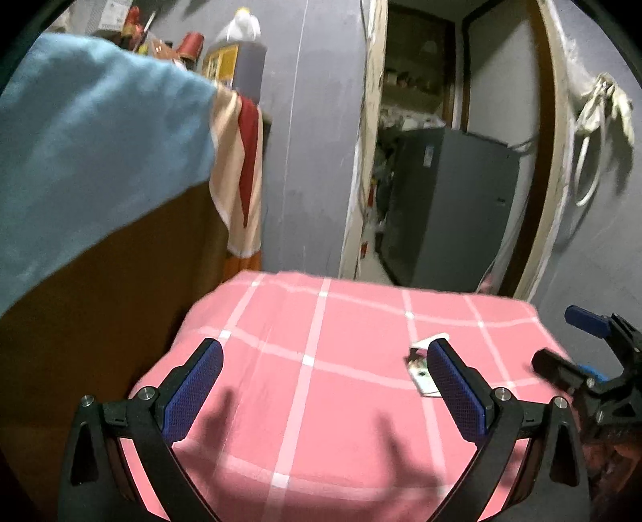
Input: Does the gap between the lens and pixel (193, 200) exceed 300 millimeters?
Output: nope
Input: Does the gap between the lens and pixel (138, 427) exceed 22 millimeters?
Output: yep
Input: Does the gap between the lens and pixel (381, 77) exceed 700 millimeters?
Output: nope
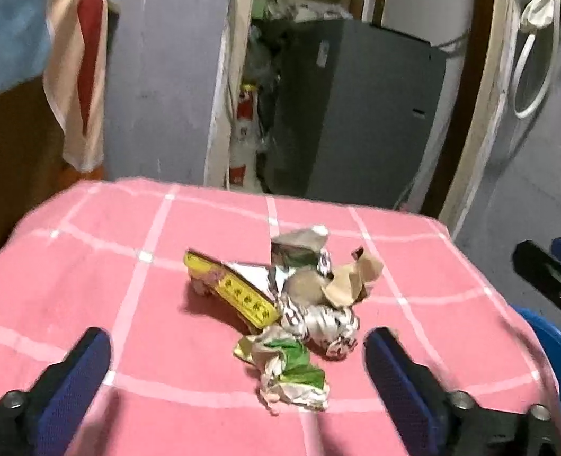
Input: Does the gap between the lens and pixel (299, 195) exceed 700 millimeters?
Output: yep
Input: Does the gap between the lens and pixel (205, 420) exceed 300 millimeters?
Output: nope
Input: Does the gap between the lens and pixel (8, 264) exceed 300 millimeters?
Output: nope
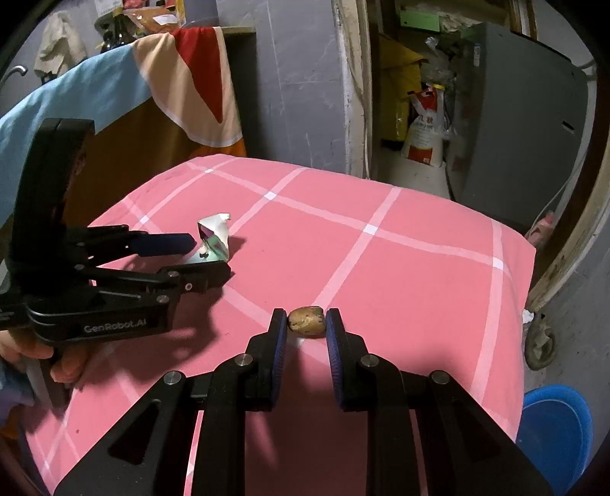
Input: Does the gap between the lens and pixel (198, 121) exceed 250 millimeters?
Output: yep
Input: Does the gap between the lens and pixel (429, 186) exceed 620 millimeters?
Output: yep
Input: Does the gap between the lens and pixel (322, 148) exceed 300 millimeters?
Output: yep
